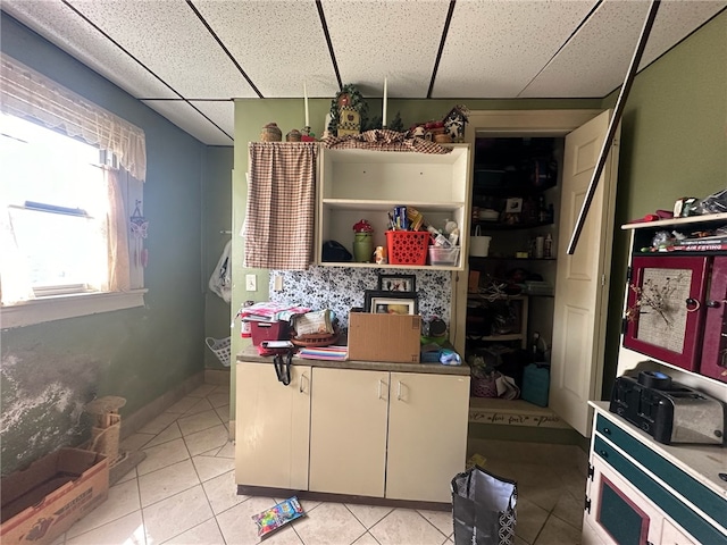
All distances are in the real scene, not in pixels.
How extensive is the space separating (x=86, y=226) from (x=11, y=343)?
76 centimetres

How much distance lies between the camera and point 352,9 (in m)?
1.27

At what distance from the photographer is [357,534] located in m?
1.47

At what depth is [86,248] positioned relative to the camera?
1888 millimetres

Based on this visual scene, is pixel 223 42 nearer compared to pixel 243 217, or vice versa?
pixel 223 42

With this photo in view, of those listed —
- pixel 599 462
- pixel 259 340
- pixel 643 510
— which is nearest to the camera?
pixel 643 510

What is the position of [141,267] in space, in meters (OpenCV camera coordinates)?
(-1.67, -0.04, 2.23)

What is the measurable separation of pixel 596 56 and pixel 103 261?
3102mm

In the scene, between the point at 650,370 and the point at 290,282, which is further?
the point at 290,282

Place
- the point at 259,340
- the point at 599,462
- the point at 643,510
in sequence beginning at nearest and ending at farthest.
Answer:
the point at 643,510
the point at 599,462
the point at 259,340

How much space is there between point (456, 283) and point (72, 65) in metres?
2.60

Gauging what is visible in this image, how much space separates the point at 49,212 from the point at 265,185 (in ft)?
3.86

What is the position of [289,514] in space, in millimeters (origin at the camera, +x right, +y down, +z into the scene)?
(-385, 1256, 1541)

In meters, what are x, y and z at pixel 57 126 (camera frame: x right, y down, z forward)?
(-1.67, -0.80, 1.62)

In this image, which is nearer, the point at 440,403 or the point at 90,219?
the point at 440,403

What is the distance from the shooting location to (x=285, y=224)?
1843 mm

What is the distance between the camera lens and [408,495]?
1603 mm

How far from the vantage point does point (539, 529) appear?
1.53 metres

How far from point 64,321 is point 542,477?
306 centimetres

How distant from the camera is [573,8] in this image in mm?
1229

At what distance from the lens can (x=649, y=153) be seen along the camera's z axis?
1.58 meters

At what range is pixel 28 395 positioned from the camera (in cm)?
154

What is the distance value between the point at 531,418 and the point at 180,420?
267 centimetres
